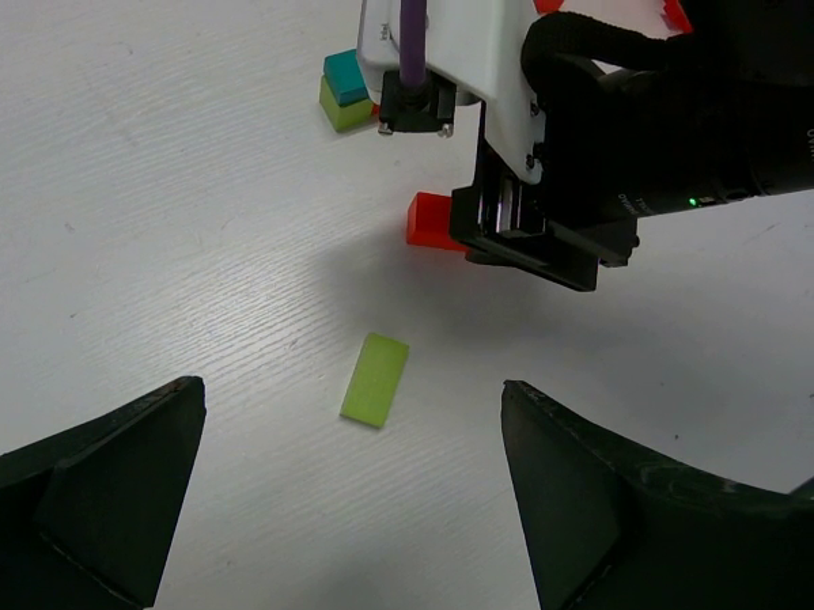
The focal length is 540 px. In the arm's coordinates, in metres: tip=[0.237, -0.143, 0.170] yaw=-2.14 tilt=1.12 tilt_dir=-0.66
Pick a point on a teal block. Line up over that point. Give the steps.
Teal block: pixel (344, 75)
Where the gripper would land: (309, 421)
Offset right in the picture ≈ 0.012 m
Offset up in the picture ≈ 0.196 m
Picture right, in the arm's axes = (cos(yaw), sin(yaw)) = (cos(-2.14), sin(-2.14)) = (-0.539, -0.842)
Picture up, in the arm's axes = (-sin(yaw), cos(yaw)) = (0.842, -0.539)
Move = offset right · picture right + offset up · picture up = 0.012 · (-0.539, -0.842) + 0.196 · (0.842, -0.539) = (0.159, -0.116) m
Target = tip + move = (0.237, -0.143) + (0.159, -0.116) = (0.396, -0.259) m
Distance to move = √(0.159² + (-0.116)²) = 0.197 m
Lined up before the move (within 0.02 m)? 0.197 ≥ 0.02, so no
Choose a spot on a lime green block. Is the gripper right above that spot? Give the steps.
Lime green block: pixel (383, 356)
Where the gripper would land: (309, 421)
Offset right in the picture ≈ 0.041 m
Offset up in the picture ≈ 0.037 m
Picture right, in the arm's axes = (cos(yaw), sin(yaw)) = (cos(-2.14), sin(-2.14)) = (-0.539, -0.842)
Picture up, in the arm's axes = (-sin(yaw), cos(yaw)) = (0.842, -0.539)
Move = offset right · picture right + offset up · picture up = 0.041 · (-0.539, -0.842) + 0.037 · (0.842, -0.539) = (0.009, -0.054) m
Target = tip + move = (0.237, -0.143) + (0.009, -0.054) = (0.246, -0.197) m
Distance to move = √(0.009² + (-0.054)²) = 0.055 m
Lined up (within 0.02 m)? 0.055 ≥ 0.02, so no
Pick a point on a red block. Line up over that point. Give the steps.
Red block: pixel (428, 213)
Where the gripper would land: (309, 421)
Offset right in the picture ≈ 0.065 m
Offset up in the picture ≈ 0.120 m
Picture right, in the arm's axes = (cos(yaw), sin(yaw)) = (cos(-2.14), sin(-2.14)) = (-0.539, -0.842)
Picture up, in the arm's axes = (-sin(yaw), cos(yaw)) = (0.842, -0.539)
Move = offset right · picture right + offset up · picture up = 0.065 · (-0.539, -0.842) + 0.120 · (0.842, -0.539) = (0.066, -0.119) m
Target = tip + move = (0.237, -0.143) + (0.066, -0.119) = (0.303, -0.262) m
Distance to move = √(0.066² + (-0.119)²) = 0.136 m
Lined up before the move (within 0.02 m)? 0.136 ≥ 0.02, so no
